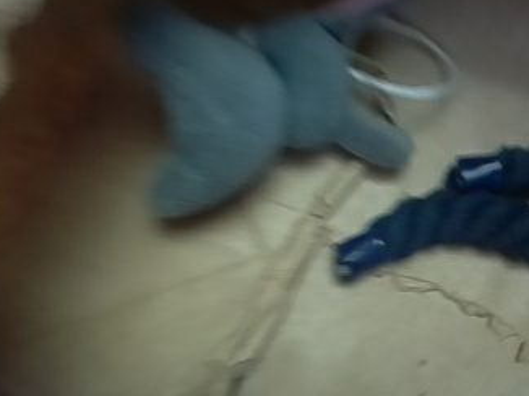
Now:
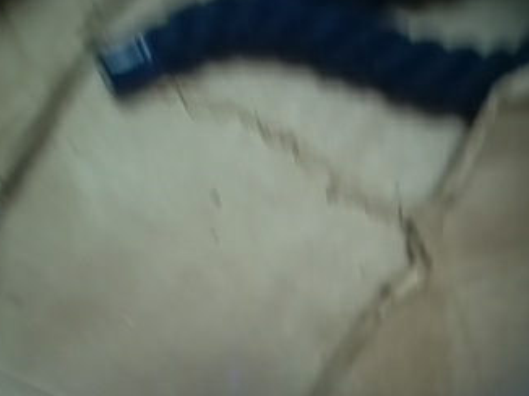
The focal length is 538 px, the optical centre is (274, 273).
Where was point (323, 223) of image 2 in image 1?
[515, 384]
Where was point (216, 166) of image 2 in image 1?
[423, 337]
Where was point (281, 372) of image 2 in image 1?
out of view
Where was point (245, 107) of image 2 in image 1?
[446, 288]
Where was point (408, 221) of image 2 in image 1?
out of view
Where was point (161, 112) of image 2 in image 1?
[376, 292]
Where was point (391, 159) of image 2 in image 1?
out of view
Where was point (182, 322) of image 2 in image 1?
out of view
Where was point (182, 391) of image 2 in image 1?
out of view
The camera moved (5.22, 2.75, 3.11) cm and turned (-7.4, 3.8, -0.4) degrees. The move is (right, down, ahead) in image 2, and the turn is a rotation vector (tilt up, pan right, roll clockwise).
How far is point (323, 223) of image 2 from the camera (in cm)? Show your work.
In image 1: (515, 384)
Lens distortion: small
With the camera's turn undone = (515, 384) rotated by (7.4, -3.8, 0.4) degrees = (469, 313)
Shift in x = 469 - 323 = 146 px
Pixels from centre = 469 - 274 = 195 px
Depth = (focal length * move right - pixels from centre * move ahead) / shift = (538 * 5.22 - 195 * 3.11) / 146 = (2808.36 - 606.45) / 146 = 2201.91 / 146 = 15.1 cm
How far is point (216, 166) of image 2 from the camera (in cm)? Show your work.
In image 1: (423, 337)
Lens distortion: small
With the camera's turn undone = (423, 337) rotated by (7.4, -3.8, 0.4) degrees = (384, 268)
Shift in x = 384 - 216 = 168 px
Pixels from centre = 384 - 274 = 110 px
Depth = (focal length * move right - pixels from centre * move ahead) / shift = (538 * 5.22 - 110 * 3.11) / 168 = (2808.36 - 342.1) / 168 = 2466.26 / 168 = 14.7 cm
